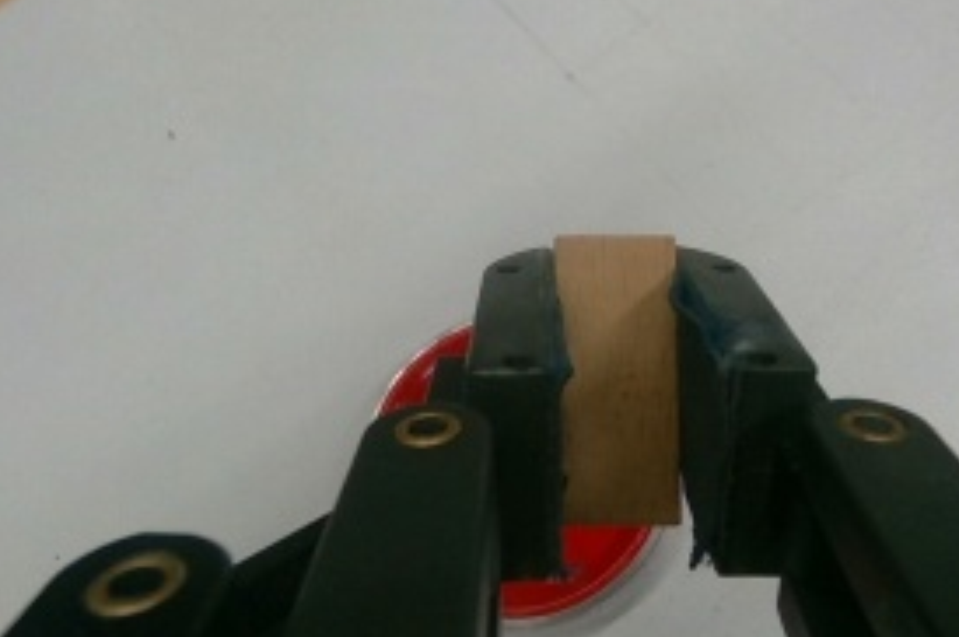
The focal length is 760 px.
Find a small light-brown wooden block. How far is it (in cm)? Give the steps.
Position in the image: (614, 267)
Edges: (613, 234), (621, 521)
Apparent size = √((621 - 613)² + (521 - 234)²) = 287 px
Actual size ≈ 3.9 cm
Distance from the camera = focal length × actual size / apparent size = 760 × 3.9 / 287 = 10.3 cm
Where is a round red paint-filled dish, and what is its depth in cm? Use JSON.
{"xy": [603, 547], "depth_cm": 18.5}
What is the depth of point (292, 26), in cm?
24.9
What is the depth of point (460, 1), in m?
0.246
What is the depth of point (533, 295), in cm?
9.8
